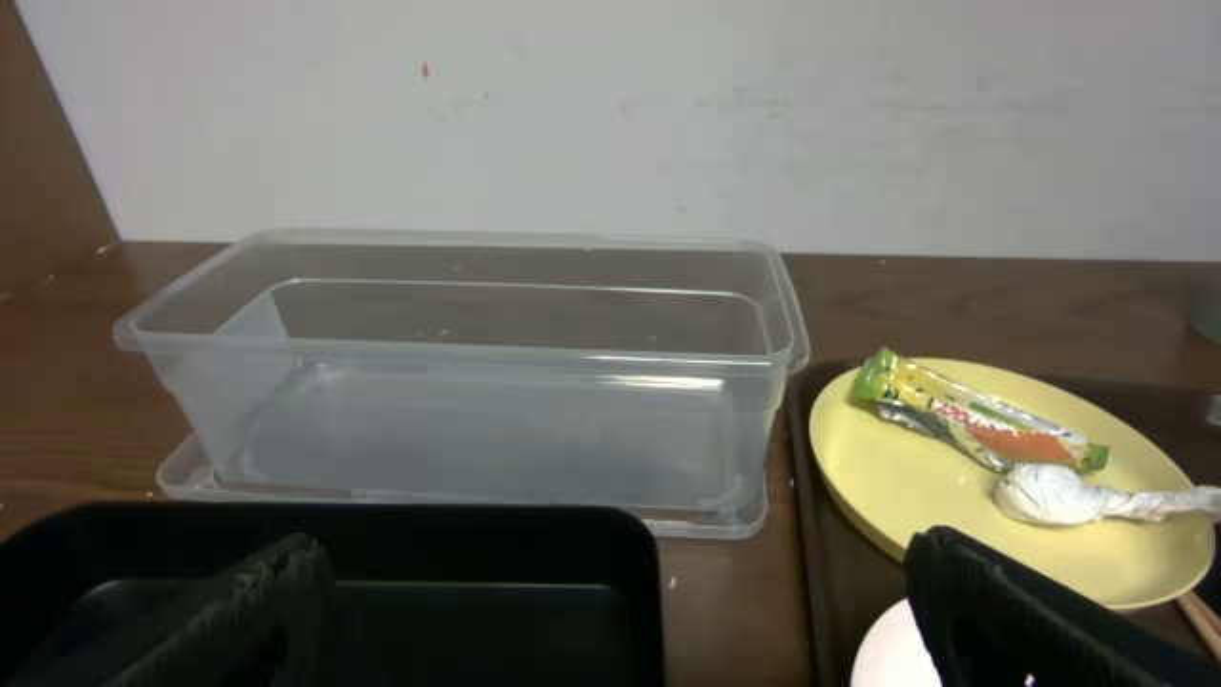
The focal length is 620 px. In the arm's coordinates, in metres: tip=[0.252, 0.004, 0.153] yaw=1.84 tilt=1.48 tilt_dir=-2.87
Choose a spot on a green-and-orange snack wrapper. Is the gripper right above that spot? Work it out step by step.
Green-and-orange snack wrapper: pixel (1002, 436)
Spot straight below the gripper: below the image
Gap right in the image: about 0.228 m
Gap up in the image: about 0.215 m
Image right, in the arm's axes = (cos(yaw), sin(yaw)) = (cos(1.84), sin(1.84)) = (-0.266, 0.964)
Image up, in the arm's axes = (-sin(yaw), cos(yaw)) = (-0.964, -0.266)
Move = gap right * image right + gap up * image up = 0.228 * (-0.266, 0.964) + 0.215 * (-0.964, -0.266) = (-0.268, 0.163) m
Target = tip + move = (0.252, 0.004) + (-0.268, 0.163) = (-0.016, 0.167) m
Distance to move = sqrt((-0.268)^2 + 0.163^2) = 0.314 m
Lined up (within 0.02 m)? 0.314 >= 0.02, so no
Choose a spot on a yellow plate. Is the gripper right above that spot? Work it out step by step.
Yellow plate: pixel (909, 485)
Spot straight below the gripper: below the image
Gap right in the image: about 0.162 m
Gap up in the image: about 0.182 m
Image right, in the arm's axes = (cos(yaw), sin(yaw)) = (cos(1.84), sin(1.84)) = (-0.266, 0.964)
Image up, in the arm's axes = (-sin(yaw), cos(yaw)) = (-0.964, -0.266)
Move = gap right * image right + gap up * image up = 0.162 * (-0.266, 0.964) + 0.182 * (-0.964, -0.266) = (-0.219, 0.108) m
Target = tip + move = (0.252, 0.004) + (-0.219, 0.108) = (0.033, 0.112) m
Distance to move = sqrt((-0.219)^2 + 0.108^2) = 0.244 m
Lined up (within 0.02 m)? 0.244 >= 0.02, so no
